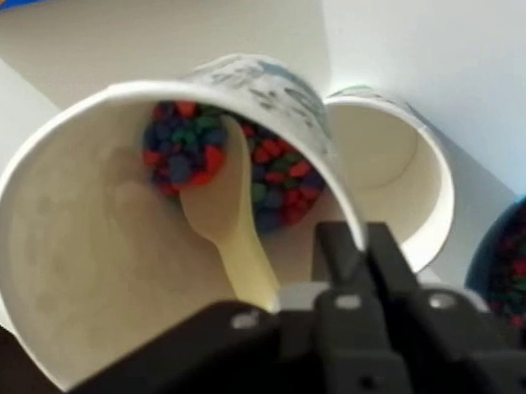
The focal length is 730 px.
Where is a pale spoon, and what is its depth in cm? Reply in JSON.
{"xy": [226, 219], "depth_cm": 22.8}
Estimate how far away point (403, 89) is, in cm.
40.7
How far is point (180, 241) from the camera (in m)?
0.24
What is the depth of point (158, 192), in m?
0.24
